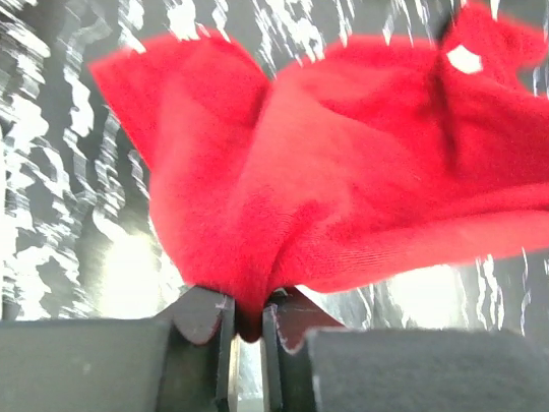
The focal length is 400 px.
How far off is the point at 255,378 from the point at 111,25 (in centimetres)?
39.8

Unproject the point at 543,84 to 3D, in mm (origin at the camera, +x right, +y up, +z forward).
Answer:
(314, 141, 474)

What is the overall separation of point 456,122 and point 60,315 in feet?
1.442

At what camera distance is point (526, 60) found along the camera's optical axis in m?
0.465

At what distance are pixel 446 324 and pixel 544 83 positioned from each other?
0.992ft

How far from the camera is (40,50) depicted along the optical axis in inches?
15.69

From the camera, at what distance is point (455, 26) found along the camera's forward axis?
1.490 feet

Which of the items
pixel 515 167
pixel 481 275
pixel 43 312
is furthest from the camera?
pixel 481 275

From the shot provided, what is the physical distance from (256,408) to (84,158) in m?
0.312

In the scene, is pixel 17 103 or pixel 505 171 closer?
pixel 505 171

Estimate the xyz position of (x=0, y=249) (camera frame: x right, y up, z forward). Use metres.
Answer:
(-0.271, -0.043, 0.376)

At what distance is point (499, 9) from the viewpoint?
1.556 feet

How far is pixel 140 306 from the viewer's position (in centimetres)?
39.5

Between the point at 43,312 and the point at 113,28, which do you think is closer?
the point at 43,312

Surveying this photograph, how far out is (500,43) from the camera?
1.489ft

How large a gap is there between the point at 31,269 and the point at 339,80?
1.196 feet

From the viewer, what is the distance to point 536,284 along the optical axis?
0.456 m

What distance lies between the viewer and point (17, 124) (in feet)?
1.280

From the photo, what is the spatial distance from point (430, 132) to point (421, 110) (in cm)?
2.7

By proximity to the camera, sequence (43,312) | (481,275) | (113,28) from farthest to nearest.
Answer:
1. (481,275)
2. (113,28)
3. (43,312)

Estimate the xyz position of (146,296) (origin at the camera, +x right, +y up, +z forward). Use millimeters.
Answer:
(-130, -92, 397)

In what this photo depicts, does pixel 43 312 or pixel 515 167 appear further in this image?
pixel 43 312

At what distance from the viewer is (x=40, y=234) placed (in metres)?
0.386
